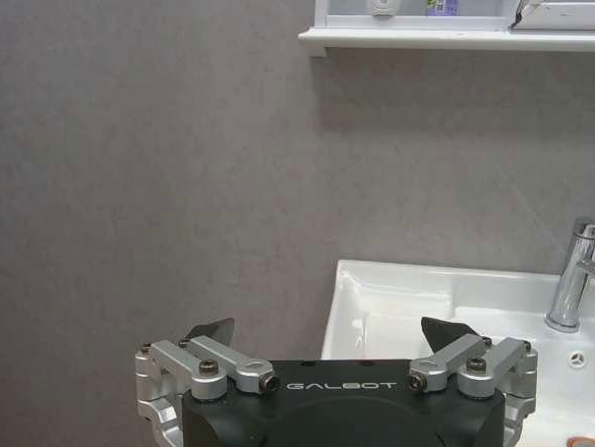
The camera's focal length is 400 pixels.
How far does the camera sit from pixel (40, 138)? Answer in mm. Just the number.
784
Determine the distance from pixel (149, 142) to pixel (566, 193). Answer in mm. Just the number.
757
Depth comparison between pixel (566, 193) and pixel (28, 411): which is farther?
pixel (28, 411)
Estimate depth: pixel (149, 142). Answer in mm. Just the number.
761
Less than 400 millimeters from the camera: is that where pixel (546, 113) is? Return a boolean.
false
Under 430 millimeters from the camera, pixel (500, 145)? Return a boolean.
false
